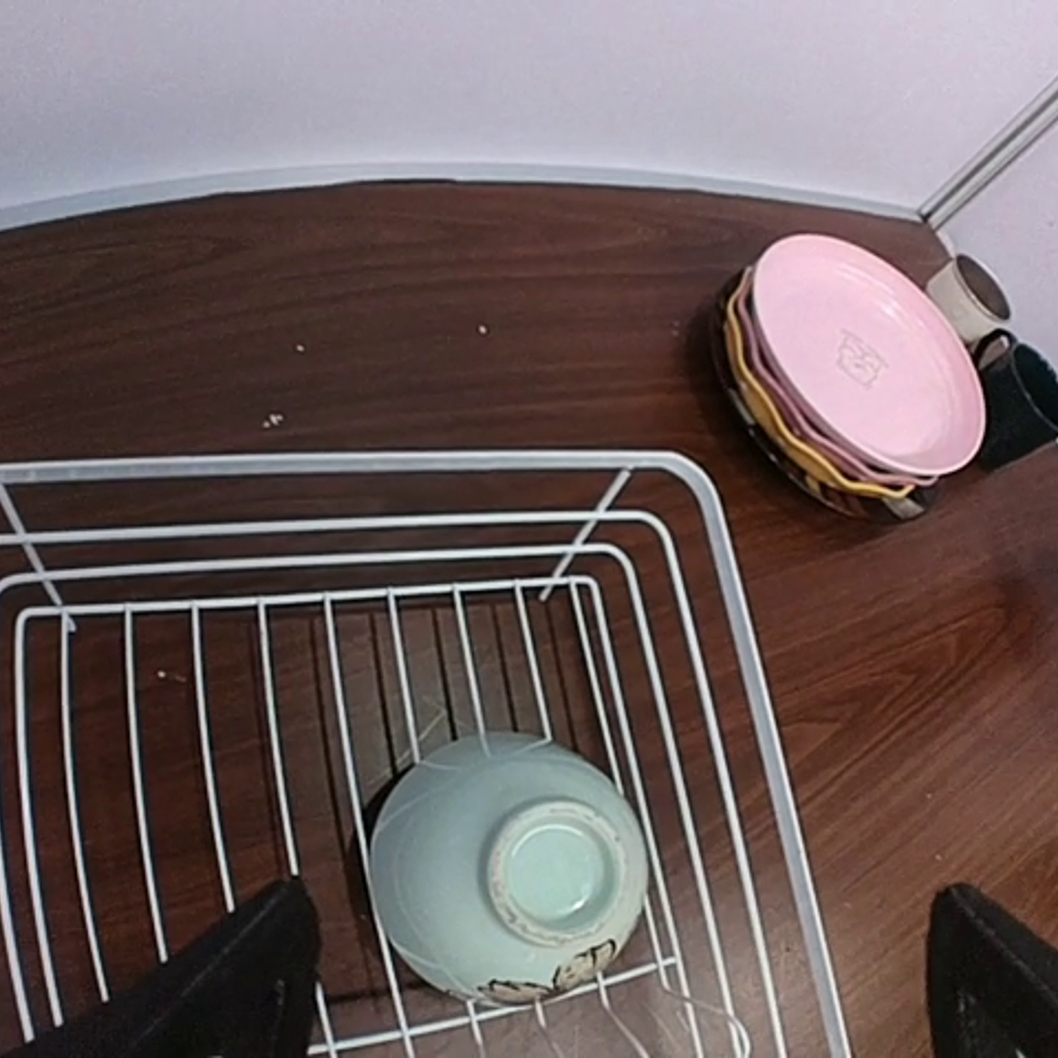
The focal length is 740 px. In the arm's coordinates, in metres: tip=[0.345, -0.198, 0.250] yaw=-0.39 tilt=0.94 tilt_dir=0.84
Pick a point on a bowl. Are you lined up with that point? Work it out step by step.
Bowl: pixel (510, 858)
Going straight down, the gripper lands at: (412, 894)
Gap right in the image ≈ 0.028 m
Gap up in the image ≈ 0.015 m
Image right, in the arm's axes = (cos(yaw), sin(yaw)) = (cos(-0.39), sin(-0.39)) = (0.925, -0.380)
Image up, in the arm's axes = (-sin(yaw), cos(yaw)) = (0.380, 0.925)
Move = gap right × image right + gap up × image up = 0.028 × (0.925, -0.380) + 0.015 × (0.380, 0.925) = (0.032, 0.003) m
New position = tip + move = (0.345, -0.198) + (0.032, 0.003) = (0.377, -0.195) m
Distance to move = √(0.032² + 0.003²) = 0.032 m
Lined up (within 0.02 m)? 0.032 ≥ 0.02, so no
